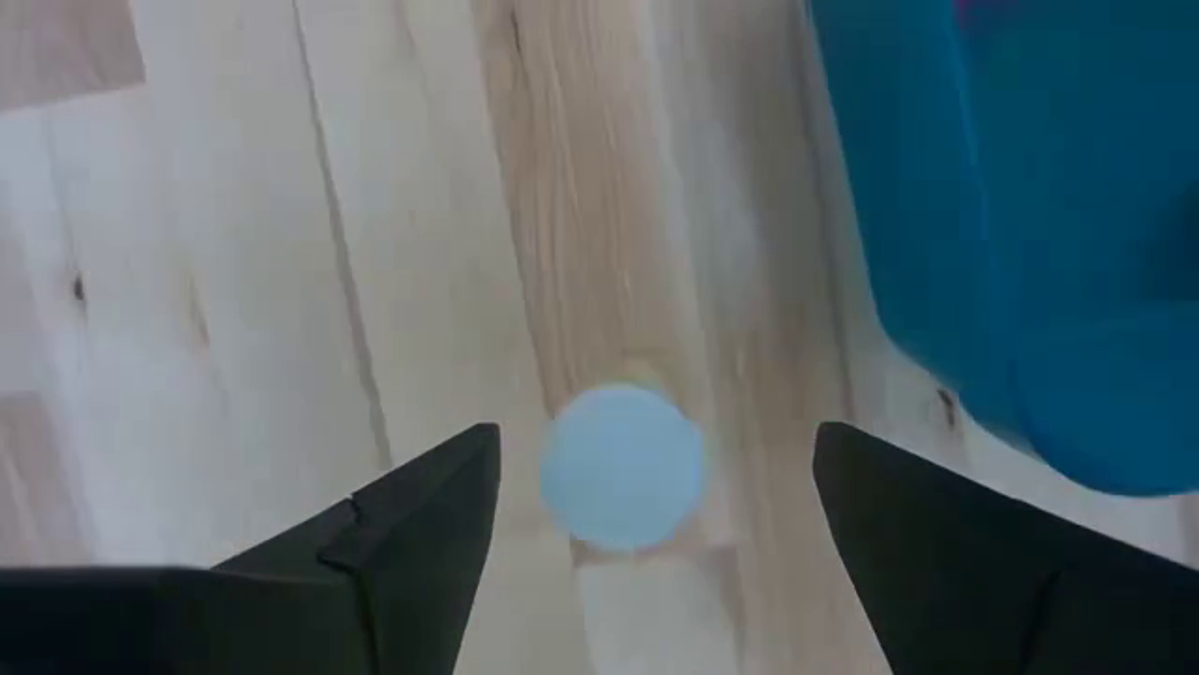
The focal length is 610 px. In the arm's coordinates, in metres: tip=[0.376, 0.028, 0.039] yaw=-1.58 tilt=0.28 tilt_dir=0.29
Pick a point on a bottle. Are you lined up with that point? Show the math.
Bottle: at (622, 467)
Where the gripper would land: (661, 444)
Gap right in the picture: about -0.006 m
Gap up in the picture: about -0.001 m
Picture right, in the arm's axes = (cos(yaw), sin(yaw)) = (cos(-1.58), sin(-1.58)) = (-0.009, -1.000)
Picture up, in the arm's axes = (-sin(yaw), cos(yaw)) = (1.000, -0.009)
Move = gap right * picture right + gap up * picture up = -0.006 * (-0.009, -1.000) + (-0.001) * (1.000, -0.009) = (-0.001, 0.006) m
New position = tip + move = (0.376, 0.028) + (-0.001, 0.006) = (0.375, 0.034) m
Length of the move = sqrt((-0.001)^2 + 0.006^2) = 0.006 m
Lined up (within 0.02 m)? 0.006 < 0.02, so yes
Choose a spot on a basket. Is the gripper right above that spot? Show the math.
Basket: at (1021, 225)
Where the gripper would land: (661, 444)
Gap right in the picture: about 0.088 m
Gap up in the picture: about 0.043 m
Picture right, in the arm's axes = (cos(yaw), sin(yaw)) = (cos(-1.58), sin(-1.58)) = (-0.009, -1.000)
Picture up, in the arm's axes = (-sin(yaw), cos(yaw)) = (1.000, -0.009)
Move = gap right * picture right + gap up * picture up = 0.088 * (-0.009, -1.000) + 0.043 * (1.000, -0.009) = (0.042, -0.088) m
New position = tip + move = (0.376, 0.028) + (0.042, -0.088) = (0.418, -0.060) m
Length of the move = sqrt(0.042^2 + (-0.088)^2) = 0.098 m
Lined up (within 0.02 m)? 0.098 >= 0.02, so no
